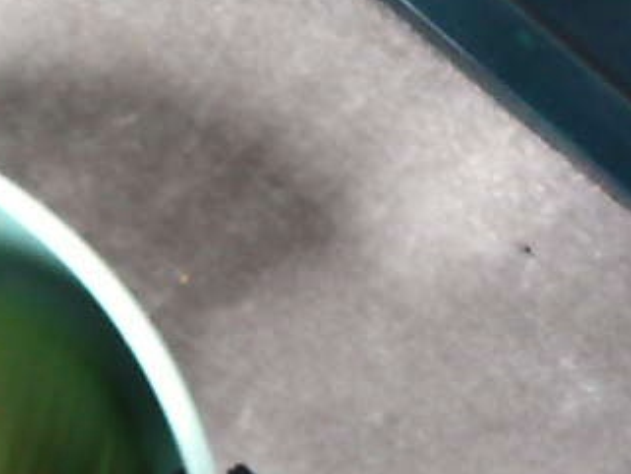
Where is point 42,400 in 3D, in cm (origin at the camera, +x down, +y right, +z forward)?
(2.1, -3.5, 11.0)

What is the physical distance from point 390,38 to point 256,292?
0.153ft

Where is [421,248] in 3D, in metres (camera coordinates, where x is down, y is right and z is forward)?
(0.002, 0.017, 0.149)

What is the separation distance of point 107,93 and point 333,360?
6.0 centimetres

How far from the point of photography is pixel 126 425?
119 millimetres

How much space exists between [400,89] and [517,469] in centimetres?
6.6

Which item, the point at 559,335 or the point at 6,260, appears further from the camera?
the point at 559,335

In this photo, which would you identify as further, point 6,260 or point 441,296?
point 441,296

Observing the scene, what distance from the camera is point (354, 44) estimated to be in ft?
0.483

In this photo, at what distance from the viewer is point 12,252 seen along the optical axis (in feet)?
0.404

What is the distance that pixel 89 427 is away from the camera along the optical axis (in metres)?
0.114

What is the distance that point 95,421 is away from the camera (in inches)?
4.51

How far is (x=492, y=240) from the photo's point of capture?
5.83 inches

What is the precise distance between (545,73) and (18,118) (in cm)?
8.6

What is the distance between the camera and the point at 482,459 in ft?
0.495

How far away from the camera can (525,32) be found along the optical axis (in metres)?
0.141

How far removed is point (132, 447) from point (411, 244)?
0.189 feet

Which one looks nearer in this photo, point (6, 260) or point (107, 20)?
point (6, 260)

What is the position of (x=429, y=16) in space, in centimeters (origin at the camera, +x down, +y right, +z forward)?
(-3.3, 1.7, 14.0)

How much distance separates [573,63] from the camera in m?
0.141
